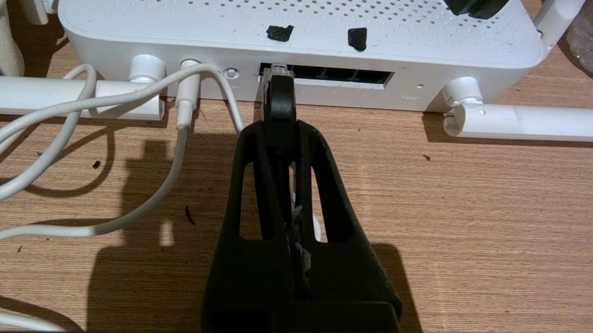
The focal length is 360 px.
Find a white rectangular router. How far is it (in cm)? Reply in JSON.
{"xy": [178, 3], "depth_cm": 13.9}
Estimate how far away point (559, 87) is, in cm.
18.5
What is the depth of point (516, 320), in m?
0.127
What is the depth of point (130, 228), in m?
0.130
